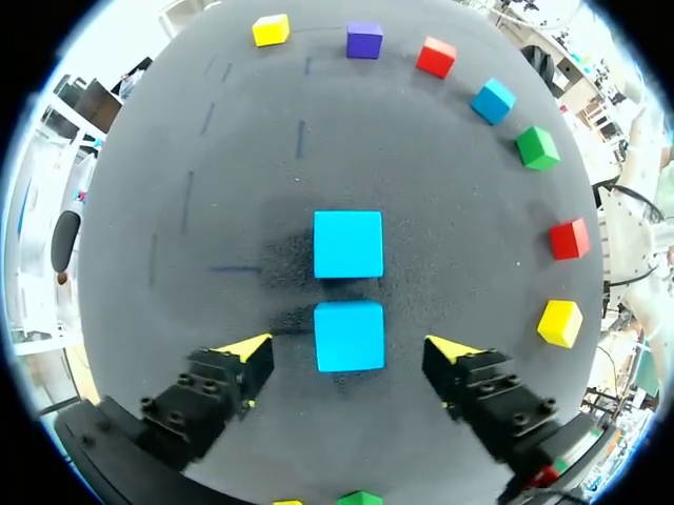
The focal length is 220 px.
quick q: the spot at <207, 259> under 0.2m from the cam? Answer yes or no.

yes

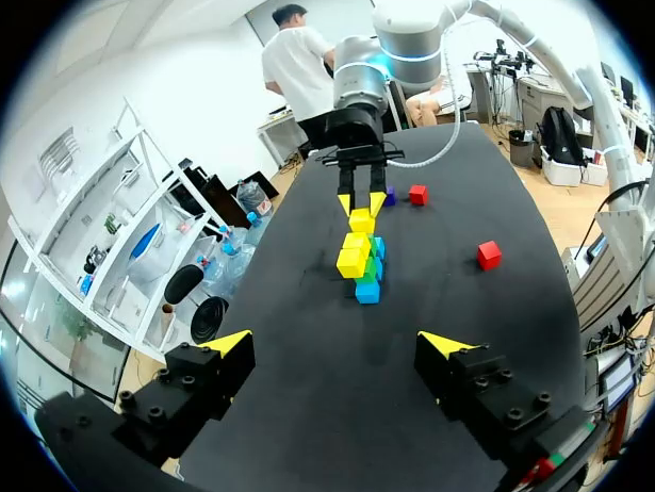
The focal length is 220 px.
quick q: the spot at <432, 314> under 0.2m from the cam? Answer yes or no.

no

